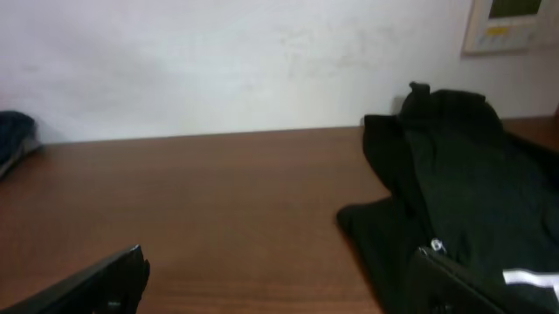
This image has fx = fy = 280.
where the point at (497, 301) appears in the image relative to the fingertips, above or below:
Below.
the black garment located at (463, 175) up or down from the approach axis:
Down.
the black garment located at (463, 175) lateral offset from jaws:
Right 25.7 centimeters.
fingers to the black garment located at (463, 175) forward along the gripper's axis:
27.4 centimeters.
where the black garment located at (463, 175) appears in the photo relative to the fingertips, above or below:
Above.
